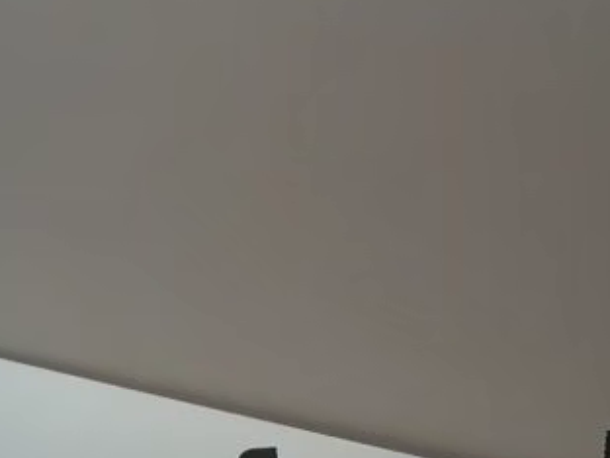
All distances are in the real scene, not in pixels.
Checking: how far is the spot at x=309, y=167 from the spot at x=204, y=323? Round it.
5 inches

i need the depth for the spot at x=174, y=100
Round it.
20 inches

What's the z-distance of the spot at x=599, y=173 from the camera? Round it.
16 inches

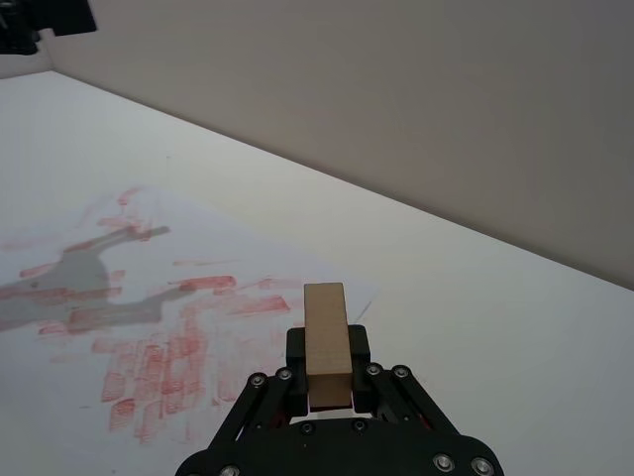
Checking: how far is the spot at x=312, y=89 from the spot at x=373, y=43? Round it.
3 inches

i need the depth for the spot at x=373, y=43
Round it.
15 inches

What's the z-distance of the spot at x=179, y=21 from the camera? Round it.
19 inches

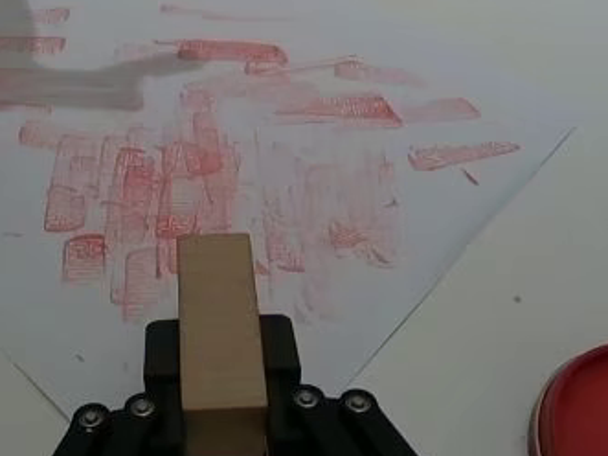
Checking: how far is the spot at x=533, y=124 from the spot at x=283, y=254? Round it.
4 inches

i need the depth for the spot at x=57, y=300
Round it.
7 inches

What's the z-distance of the spot at x=463, y=341 from the camera? Round it.
8 inches

